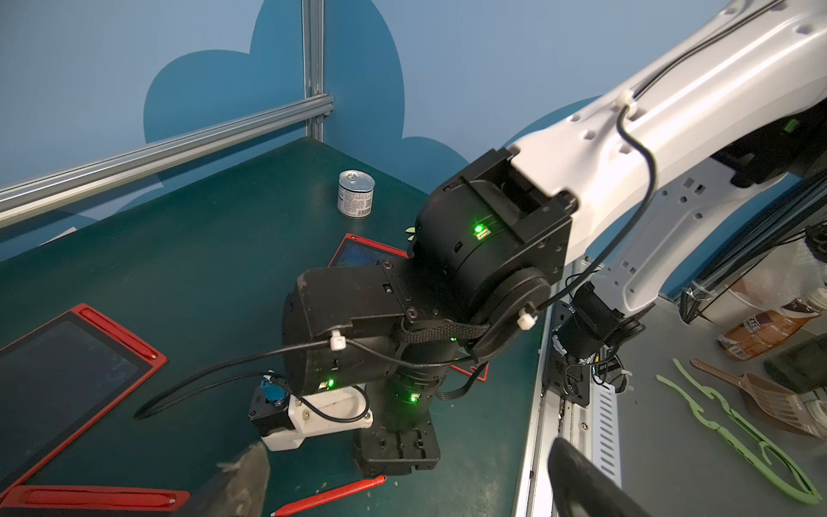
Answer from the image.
### Is the target, the tablet at (x=76, y=365), left or right of where the fingers are?
Left

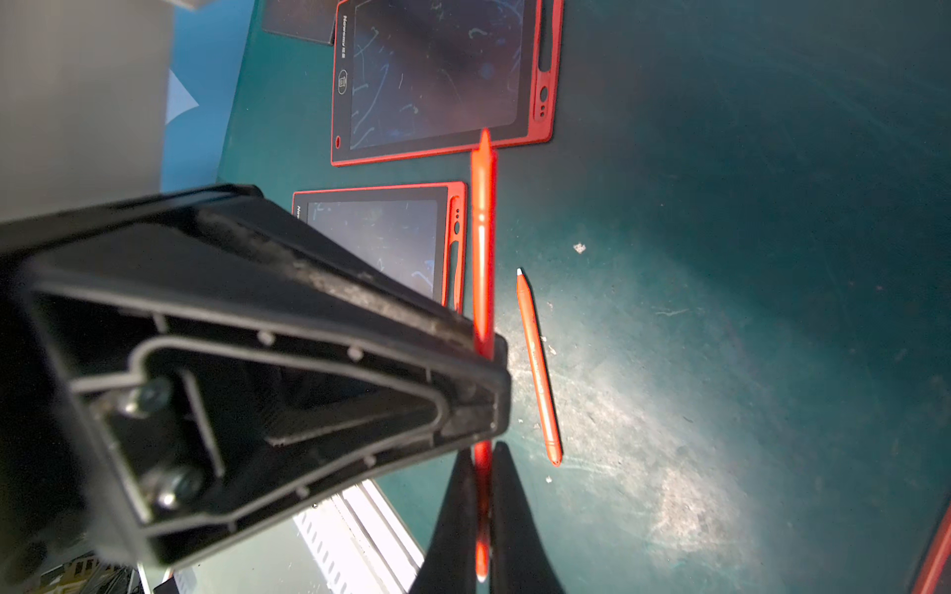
### Is the target, the pen at (x=526, y=306), left or right of where the fingers are?
Right

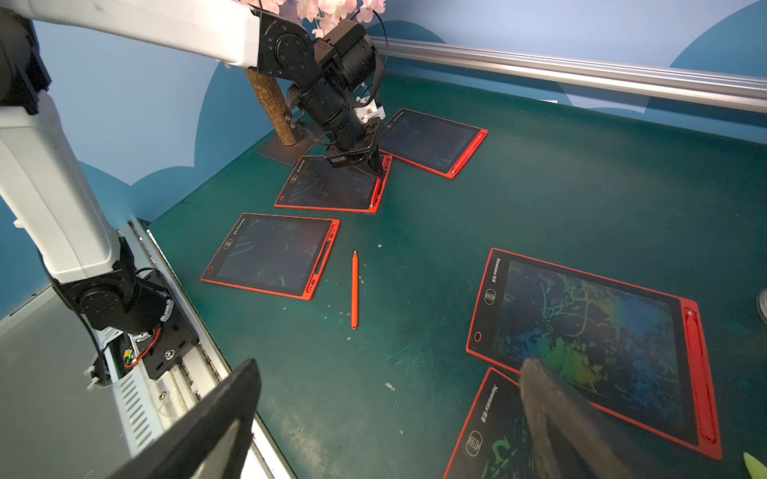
### Is the target, the stylus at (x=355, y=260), left or right of where the fingers are?
Left

